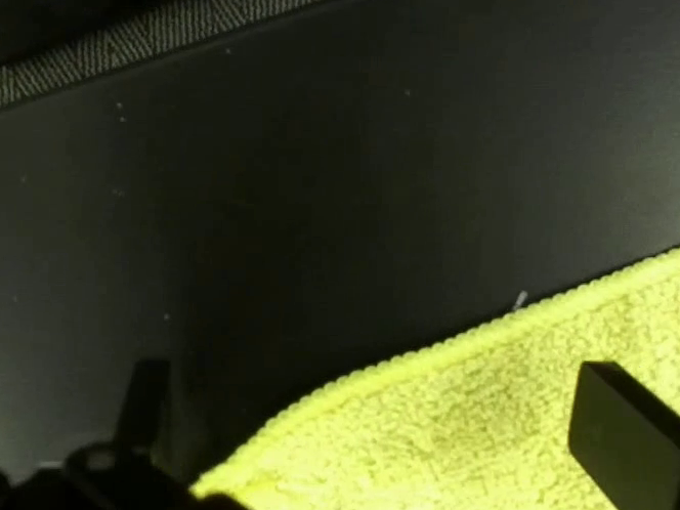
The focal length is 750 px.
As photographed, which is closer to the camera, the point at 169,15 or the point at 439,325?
the point at 439,325

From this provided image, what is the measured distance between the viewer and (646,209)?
0.578ft

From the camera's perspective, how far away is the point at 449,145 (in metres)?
0.169

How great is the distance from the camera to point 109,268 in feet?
0.522

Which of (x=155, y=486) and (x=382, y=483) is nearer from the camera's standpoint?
(x=155, y=486)

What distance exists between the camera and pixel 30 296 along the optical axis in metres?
0.157

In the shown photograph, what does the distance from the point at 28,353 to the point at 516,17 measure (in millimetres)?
128

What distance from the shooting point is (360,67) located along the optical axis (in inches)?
6.48

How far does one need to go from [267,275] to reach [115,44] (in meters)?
0.752

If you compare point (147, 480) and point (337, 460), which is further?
point (337, 460)

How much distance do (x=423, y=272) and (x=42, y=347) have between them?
8.6 cm

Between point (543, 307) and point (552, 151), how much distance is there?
0.034 meters

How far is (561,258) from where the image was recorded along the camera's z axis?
0.174 metres

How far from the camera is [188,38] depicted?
0.842 metres

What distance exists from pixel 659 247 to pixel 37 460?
0.479 ft

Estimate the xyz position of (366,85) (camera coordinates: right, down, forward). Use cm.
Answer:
(0.5, -3.6, 16.5)

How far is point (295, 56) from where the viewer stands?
0.532ft

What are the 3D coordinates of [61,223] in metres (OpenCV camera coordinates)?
(-0.060, -0.007, 0.157)

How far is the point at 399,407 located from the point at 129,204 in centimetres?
7.5

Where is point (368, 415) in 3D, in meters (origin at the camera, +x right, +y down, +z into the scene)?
(0.006, 0.036, 0.170)

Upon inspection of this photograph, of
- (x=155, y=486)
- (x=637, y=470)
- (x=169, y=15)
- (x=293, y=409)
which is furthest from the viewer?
(x=169, y=15)

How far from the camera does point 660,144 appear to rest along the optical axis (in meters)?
0.176

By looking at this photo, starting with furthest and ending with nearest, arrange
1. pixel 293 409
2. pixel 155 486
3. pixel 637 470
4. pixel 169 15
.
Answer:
pixel 169 15, pixel 293 409, pixel 637 470, pixel 155 486
